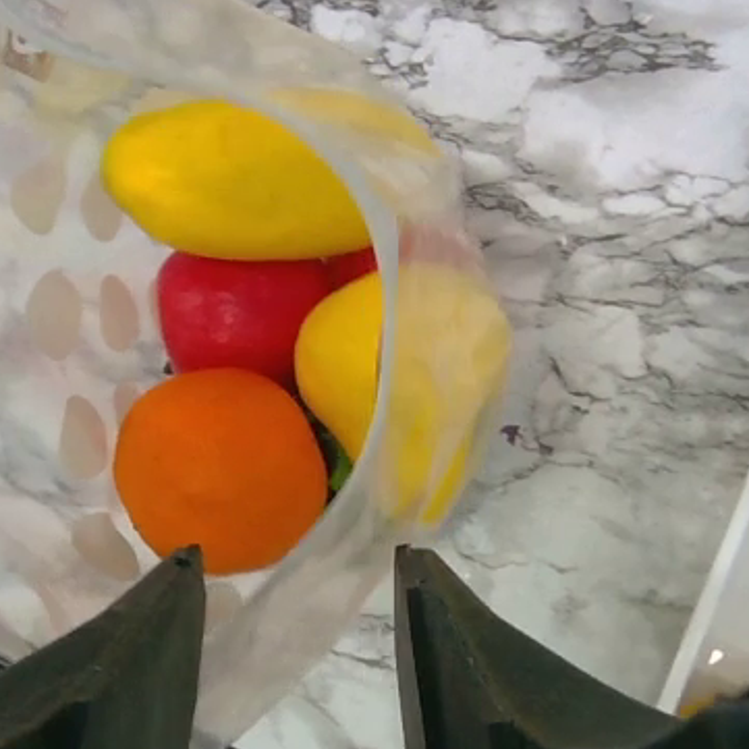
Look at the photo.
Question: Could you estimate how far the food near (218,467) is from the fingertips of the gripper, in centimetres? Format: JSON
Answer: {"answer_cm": 12.3}

